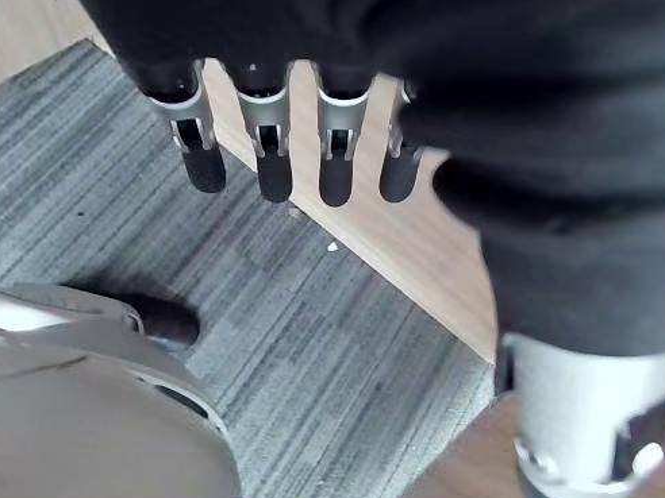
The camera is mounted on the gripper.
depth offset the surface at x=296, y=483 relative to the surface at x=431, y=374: -9.9 centimeters.
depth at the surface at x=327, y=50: 6.2 centimeters.
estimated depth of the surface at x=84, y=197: 55.3 centimeters.
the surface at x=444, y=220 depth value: 66.5 centimeters.
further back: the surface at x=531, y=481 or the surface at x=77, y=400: The surface at x=77, y=400.
